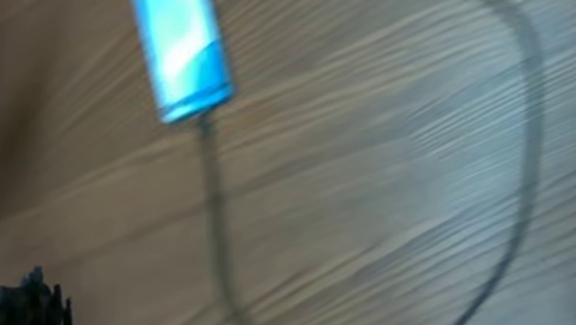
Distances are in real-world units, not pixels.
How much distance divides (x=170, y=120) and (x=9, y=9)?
0.262 metres

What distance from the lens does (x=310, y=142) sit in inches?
19.49

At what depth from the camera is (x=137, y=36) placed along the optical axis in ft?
1.889

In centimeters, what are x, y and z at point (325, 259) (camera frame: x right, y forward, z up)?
(3.4, 49.3, -8.3)

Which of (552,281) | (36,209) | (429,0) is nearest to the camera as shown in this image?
(552,281)

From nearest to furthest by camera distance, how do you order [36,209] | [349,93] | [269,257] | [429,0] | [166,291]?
[429,0]
[349,93]
[269,257]
[166,291]
[36,209]

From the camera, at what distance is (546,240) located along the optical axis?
410 mm

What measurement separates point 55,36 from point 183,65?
0.593 feet

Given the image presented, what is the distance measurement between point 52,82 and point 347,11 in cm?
34.8

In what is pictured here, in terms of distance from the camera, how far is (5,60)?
0.660 metres

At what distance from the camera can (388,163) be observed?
1.519 feet

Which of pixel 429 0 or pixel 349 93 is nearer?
pixel 429 0

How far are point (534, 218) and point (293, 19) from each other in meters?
0.266

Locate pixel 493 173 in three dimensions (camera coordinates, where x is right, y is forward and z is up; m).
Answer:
(0.162, 0.425, -0.009)

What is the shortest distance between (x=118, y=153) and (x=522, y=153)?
395 mm

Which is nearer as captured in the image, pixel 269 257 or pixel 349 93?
pixel 349 93

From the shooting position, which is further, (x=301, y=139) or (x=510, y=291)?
(x=301, y=139)

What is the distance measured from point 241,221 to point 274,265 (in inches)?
2.01

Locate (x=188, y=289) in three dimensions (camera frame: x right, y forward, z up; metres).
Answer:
(-0.093, 0.559, -0.121)

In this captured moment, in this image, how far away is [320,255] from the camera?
1.625ft

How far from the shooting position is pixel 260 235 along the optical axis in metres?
0.521

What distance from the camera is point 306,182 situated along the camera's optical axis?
1.635 feet

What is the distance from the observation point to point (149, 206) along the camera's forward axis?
0.576 m
